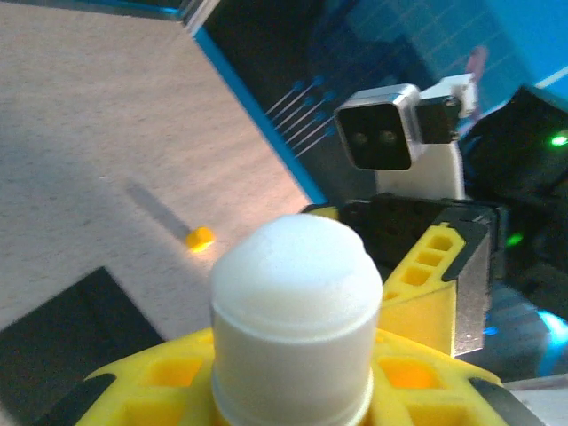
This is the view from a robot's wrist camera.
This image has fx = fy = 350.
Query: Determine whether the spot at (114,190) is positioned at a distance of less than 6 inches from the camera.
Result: Nope.
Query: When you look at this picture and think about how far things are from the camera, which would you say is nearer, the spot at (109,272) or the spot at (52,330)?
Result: The spot at (52,330).
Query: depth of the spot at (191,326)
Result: Around 15.1 inches.
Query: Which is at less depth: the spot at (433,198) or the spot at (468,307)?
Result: The spot at (468,307).
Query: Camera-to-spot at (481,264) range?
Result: Around 5.9 inches.
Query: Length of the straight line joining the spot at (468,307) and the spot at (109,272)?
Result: Around 12.8 inches.
